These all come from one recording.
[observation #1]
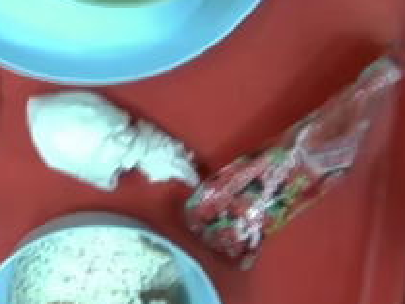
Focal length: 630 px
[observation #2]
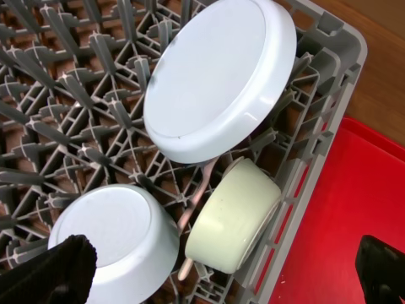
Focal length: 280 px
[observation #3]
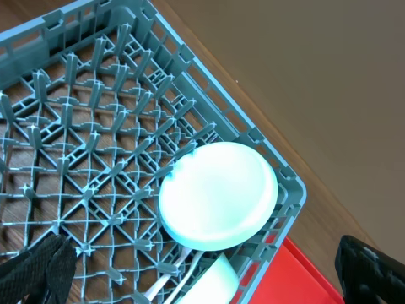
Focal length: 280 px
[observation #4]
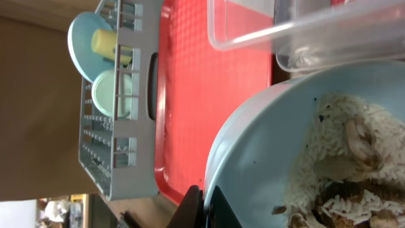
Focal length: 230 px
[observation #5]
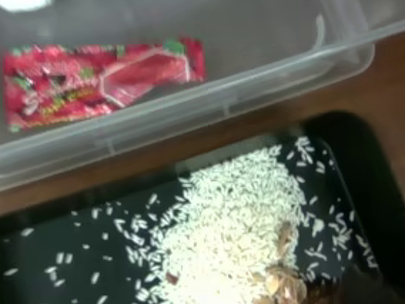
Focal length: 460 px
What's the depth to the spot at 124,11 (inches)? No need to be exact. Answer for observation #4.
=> Somewhere near 18 inches.
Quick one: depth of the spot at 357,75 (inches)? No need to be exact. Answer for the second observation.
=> The depth is 12 inches.
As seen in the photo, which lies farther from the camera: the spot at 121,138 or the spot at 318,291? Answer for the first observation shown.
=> Farther: the spot at 318,291
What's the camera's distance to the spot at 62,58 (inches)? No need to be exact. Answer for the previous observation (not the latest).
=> Roughly 36 inches.
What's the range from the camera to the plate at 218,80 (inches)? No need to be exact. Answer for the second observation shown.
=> Maybe 9 inches.
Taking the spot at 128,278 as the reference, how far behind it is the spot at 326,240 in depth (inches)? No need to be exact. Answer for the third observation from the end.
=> Estimated 8 inches.
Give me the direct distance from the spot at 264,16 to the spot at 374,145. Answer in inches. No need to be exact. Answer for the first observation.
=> It comes to 4 inches.
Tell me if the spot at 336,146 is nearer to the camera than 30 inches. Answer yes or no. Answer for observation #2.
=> Yes.
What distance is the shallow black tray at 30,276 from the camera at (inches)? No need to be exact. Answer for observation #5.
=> 11 inches, roughly.
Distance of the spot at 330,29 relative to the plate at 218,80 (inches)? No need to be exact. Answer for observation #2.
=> ~8 inches
